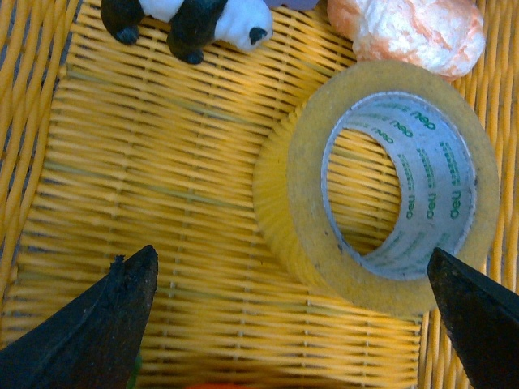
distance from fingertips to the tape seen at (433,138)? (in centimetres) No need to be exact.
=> roughly 11 cm
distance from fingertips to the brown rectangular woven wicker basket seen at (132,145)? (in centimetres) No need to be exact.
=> roughly 10 cm
